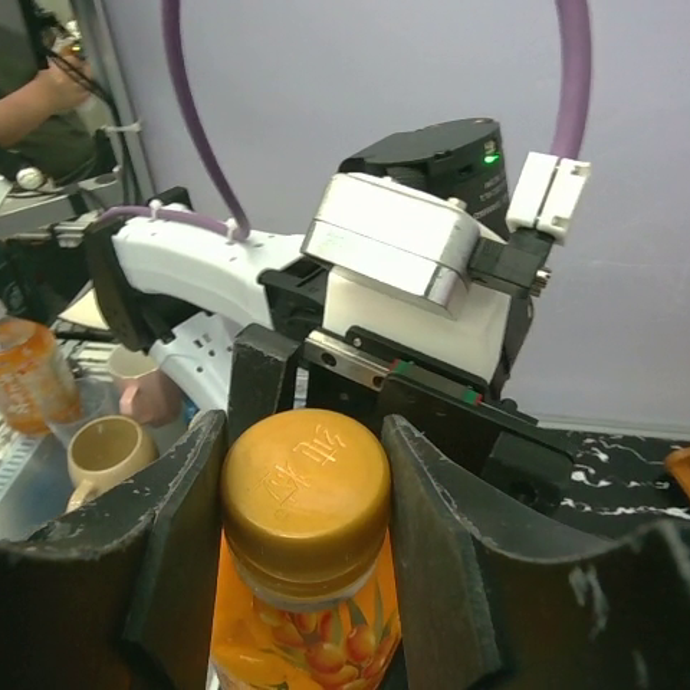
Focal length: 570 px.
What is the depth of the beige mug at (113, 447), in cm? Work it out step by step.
Real size ≈ 9.4 cm
Edge pixels: (69, 474), (144, 429)
Size in the image = √((144 - 69)² + (474 - 429)²) = 87 px
Distance = focal length · real size / size in the image = 570 · 9.4 / 87 = 61.6 cm
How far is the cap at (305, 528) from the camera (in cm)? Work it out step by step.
Real size ≈ 4.1 cm
Edge pixels: (305, 408), (305, 600)
Size in the image = 600 - 408 = 192 px
Distance = focal length · real size / size in the image = 570 · 4.1 / 192 = 12.2 cm
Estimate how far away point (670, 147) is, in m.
0.548
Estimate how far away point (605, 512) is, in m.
0.637
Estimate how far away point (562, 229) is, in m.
0.136
